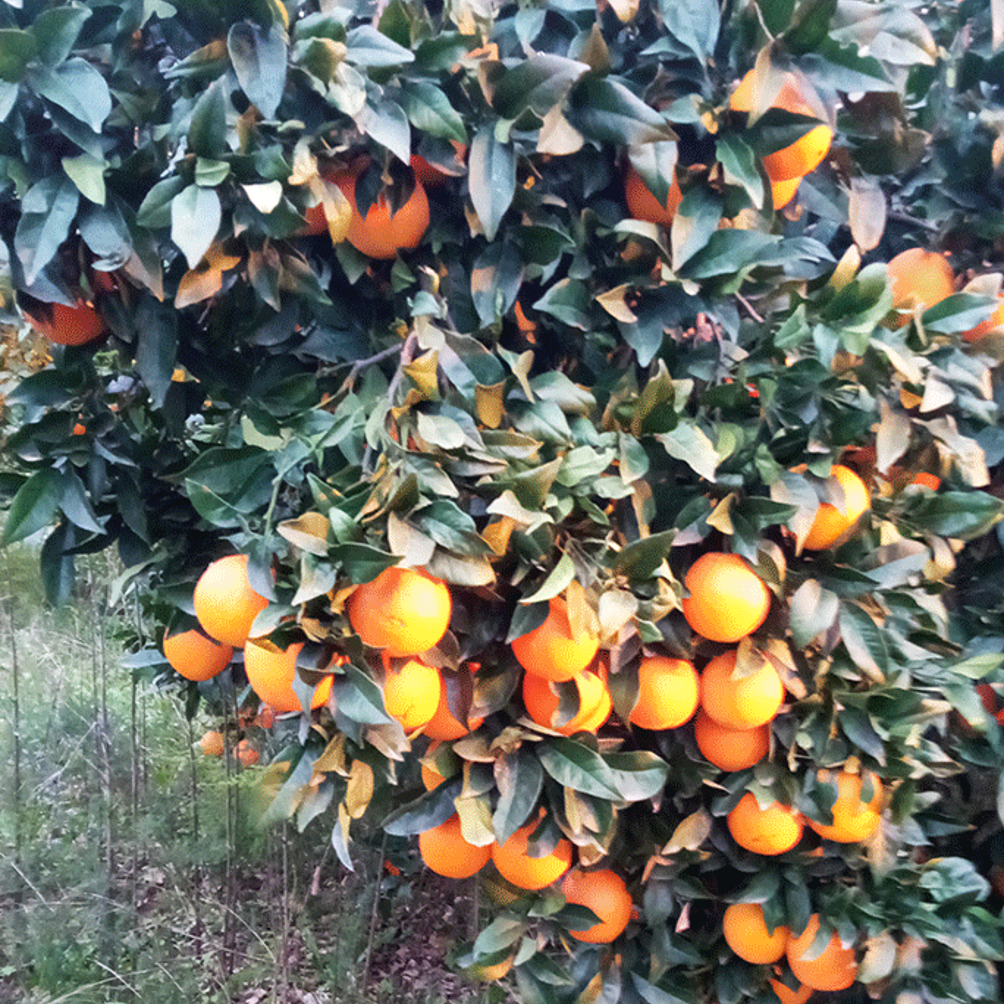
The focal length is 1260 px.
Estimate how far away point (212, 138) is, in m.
0.952
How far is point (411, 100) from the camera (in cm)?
98.0
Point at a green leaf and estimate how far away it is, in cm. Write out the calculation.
Position in the image: (492, 178)
Edge pixels: (489, 125), (492, 238)
Span in pixels = √((492 − 489)² + (238 − 125)²) = 113 px
True span ≈ 9.0 cm
Distance from the camera = focal length × true span / span in pixels = 1260 × 9.0 / 113 = 100.4 cm
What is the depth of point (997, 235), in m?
1.291
